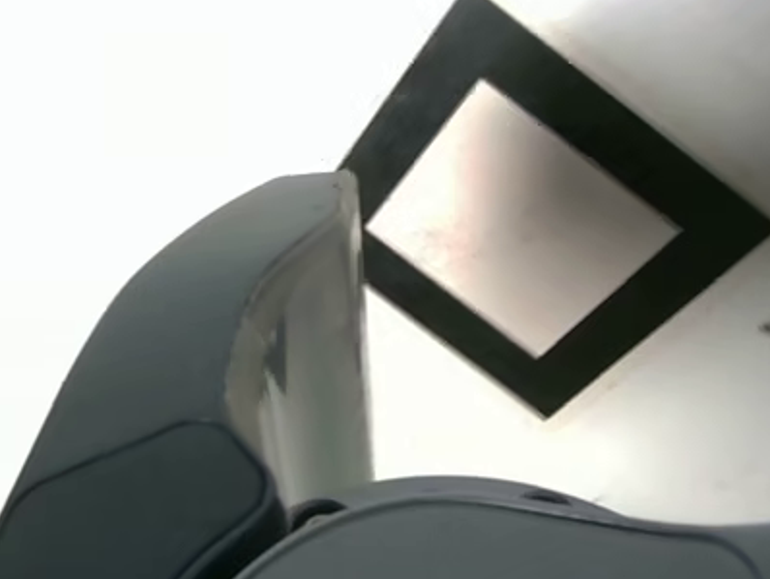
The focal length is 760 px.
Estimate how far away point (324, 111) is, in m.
0.230
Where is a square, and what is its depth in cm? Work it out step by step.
Location: (503, 215)
Edge pixels: (422, 153), (608, 295)
Apparent size = √((608 − 422)² + (295 − 153)²) = 234 px
True size ≈ 7.1 cm
Depth = focal length × true size ÷ apparent size = 760 × 7.1 ÷ 234 = 23.1 cm
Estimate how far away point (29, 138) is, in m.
0.271
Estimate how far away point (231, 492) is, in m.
0.068
